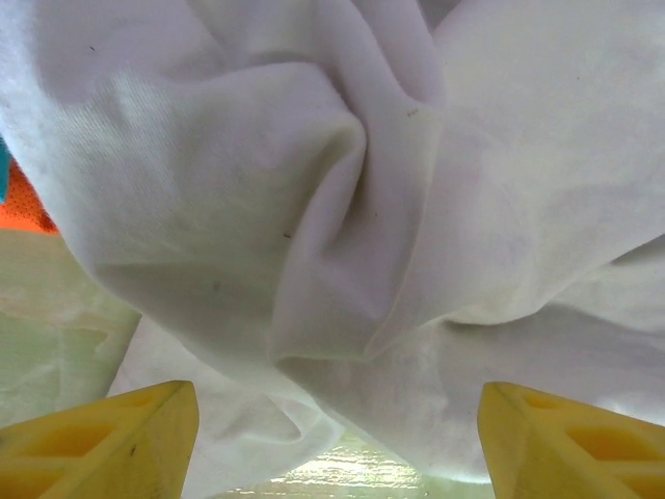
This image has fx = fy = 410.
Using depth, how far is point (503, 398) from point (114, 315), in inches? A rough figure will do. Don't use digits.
six inches
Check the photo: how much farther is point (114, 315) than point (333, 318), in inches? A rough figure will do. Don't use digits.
one inch
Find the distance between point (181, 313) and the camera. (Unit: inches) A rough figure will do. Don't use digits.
five inches
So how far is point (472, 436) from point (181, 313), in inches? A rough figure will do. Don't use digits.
five inches
